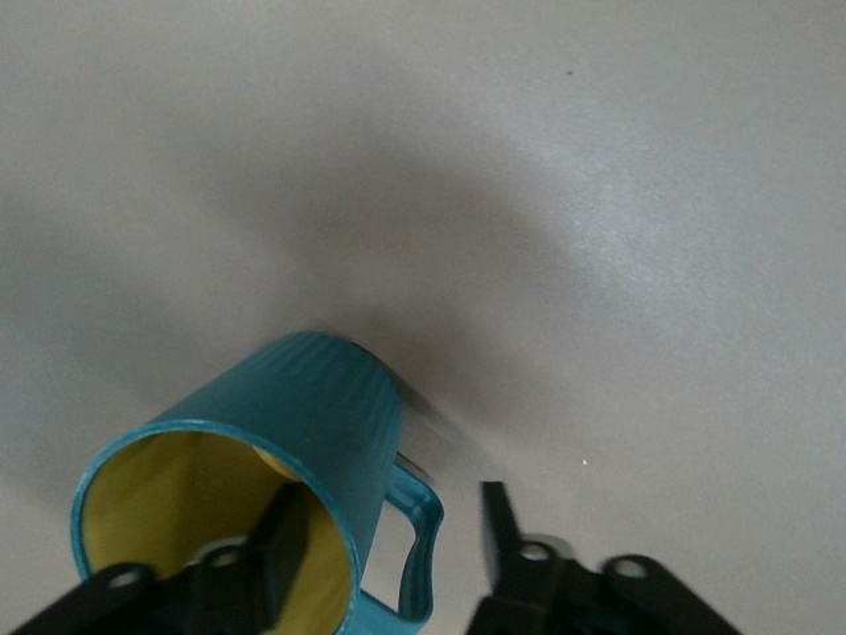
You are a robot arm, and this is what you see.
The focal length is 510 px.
lateral gap from the gripper to the handle at (413, 496): Right: 6 mm
forward gap from fingertips along the gripper's pointing direction to the handle at (413, 496): 57 mm
